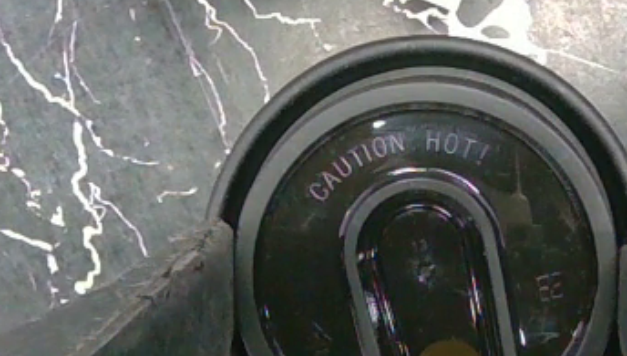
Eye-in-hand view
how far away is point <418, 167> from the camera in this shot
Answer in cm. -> 14.0 cm
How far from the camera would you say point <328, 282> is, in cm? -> 14.4 cm
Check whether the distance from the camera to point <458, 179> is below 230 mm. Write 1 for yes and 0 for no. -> 1
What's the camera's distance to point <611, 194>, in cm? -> 14.1 cm
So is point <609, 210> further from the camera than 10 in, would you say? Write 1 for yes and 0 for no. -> 0
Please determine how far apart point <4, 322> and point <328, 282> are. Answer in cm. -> 17.6 cm
